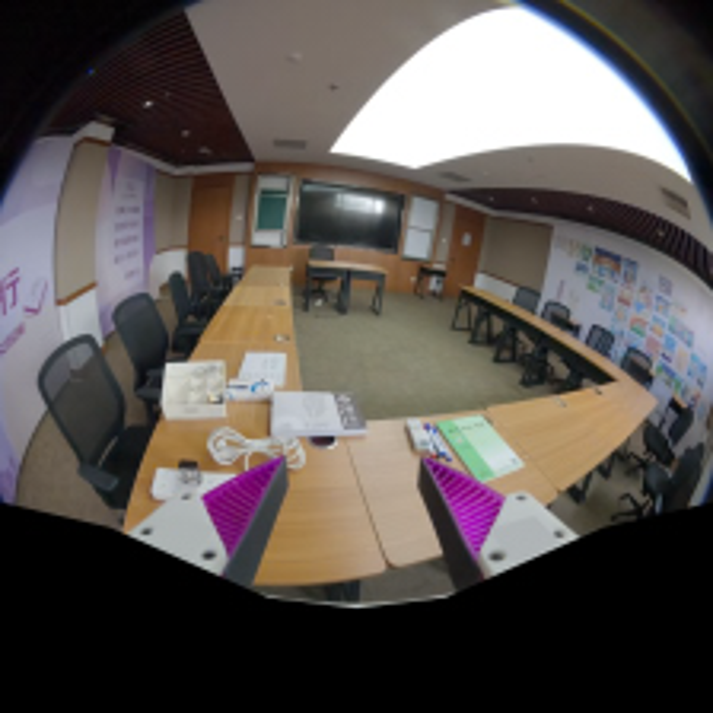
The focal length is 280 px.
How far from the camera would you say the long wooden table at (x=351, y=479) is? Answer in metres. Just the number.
0.653
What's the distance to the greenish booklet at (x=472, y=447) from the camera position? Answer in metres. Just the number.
0.795
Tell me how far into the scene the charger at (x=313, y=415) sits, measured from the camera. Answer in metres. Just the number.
0.825
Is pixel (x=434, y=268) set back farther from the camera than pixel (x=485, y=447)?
yes
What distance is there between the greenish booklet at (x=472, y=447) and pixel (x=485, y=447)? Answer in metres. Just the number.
0.048
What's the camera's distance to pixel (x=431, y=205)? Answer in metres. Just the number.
5.591
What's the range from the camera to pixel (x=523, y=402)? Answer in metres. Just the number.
1.094
